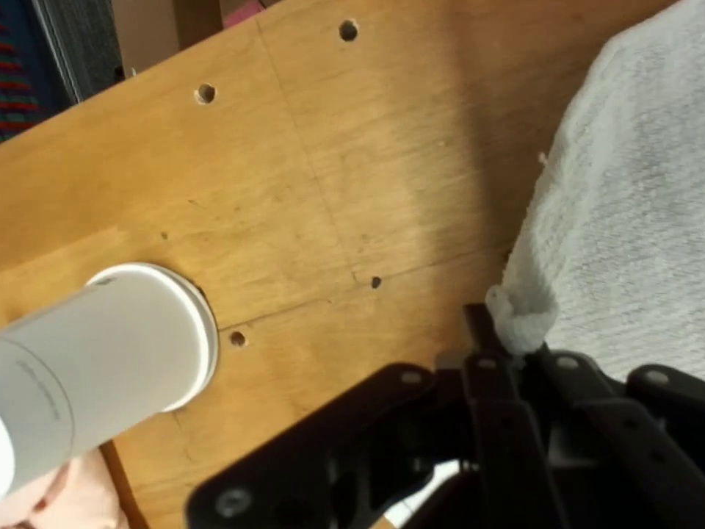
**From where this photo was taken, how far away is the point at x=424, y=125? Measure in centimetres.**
Approx. 25.0 centimetres.

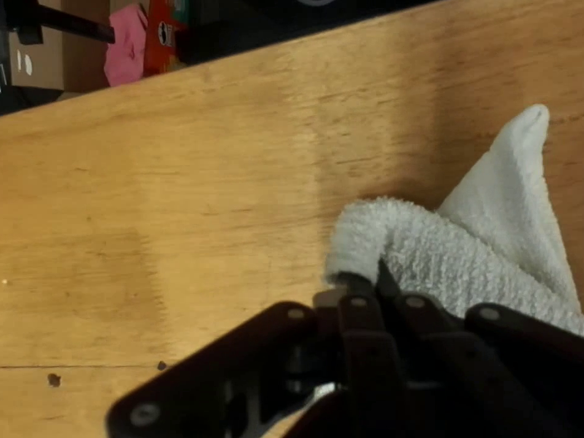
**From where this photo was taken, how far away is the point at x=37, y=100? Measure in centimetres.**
Approx. 115.6 centimetres.

